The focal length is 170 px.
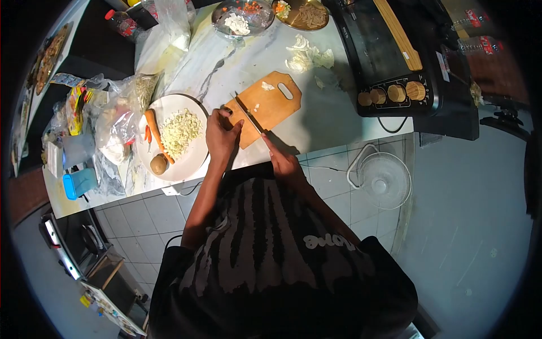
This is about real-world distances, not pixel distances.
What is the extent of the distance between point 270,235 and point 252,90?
0.375 metres

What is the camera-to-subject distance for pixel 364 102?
16.56 inches

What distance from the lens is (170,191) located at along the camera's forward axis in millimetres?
621

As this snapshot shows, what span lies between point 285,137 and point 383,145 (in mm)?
1639

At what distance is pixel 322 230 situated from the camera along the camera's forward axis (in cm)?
27.3

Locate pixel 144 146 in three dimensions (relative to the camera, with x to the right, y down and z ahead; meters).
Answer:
(-0.404, -0.090, 0.429)

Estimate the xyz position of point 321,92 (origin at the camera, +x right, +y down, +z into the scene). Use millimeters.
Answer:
(147, -252, 477)

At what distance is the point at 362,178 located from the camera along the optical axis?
4.638 ft

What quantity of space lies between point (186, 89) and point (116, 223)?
2032 millimetres

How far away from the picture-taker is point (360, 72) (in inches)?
16.02

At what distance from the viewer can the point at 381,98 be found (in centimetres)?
35.2

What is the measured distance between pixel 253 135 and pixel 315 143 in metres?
0.192

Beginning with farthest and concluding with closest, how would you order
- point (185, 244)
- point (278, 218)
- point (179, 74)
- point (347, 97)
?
point (347, 97)
point (179, 74)
point (185, 244)
point (278, 218)

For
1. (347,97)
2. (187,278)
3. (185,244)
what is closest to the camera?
(187,278)

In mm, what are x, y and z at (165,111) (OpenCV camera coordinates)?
(-319, -186, 418)

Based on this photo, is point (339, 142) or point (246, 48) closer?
point (246, 48)

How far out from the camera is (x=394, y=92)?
0.945 feet

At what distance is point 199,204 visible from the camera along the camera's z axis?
0.384m

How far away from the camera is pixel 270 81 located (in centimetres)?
43.8

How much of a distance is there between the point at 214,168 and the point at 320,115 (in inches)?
13.56

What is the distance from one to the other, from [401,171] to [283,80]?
46.35 inches

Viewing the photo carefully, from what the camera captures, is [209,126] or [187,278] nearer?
[187,278]

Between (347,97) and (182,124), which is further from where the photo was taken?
(347,97)
